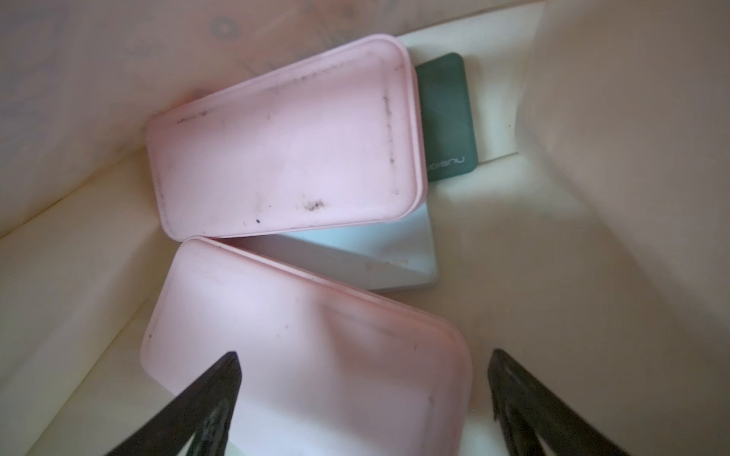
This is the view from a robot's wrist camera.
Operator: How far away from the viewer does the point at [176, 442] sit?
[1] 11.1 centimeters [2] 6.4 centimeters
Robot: [2]
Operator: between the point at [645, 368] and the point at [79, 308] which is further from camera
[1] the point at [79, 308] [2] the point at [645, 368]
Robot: [1]
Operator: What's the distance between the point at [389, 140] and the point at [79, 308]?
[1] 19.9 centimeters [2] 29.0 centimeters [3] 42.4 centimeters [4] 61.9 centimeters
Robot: [1]
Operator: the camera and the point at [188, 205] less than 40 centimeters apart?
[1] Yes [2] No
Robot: [1]
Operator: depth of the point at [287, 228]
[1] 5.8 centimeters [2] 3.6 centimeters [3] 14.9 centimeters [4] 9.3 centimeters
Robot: [3]
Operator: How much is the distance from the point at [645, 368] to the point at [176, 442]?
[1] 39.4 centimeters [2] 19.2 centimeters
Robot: [2]
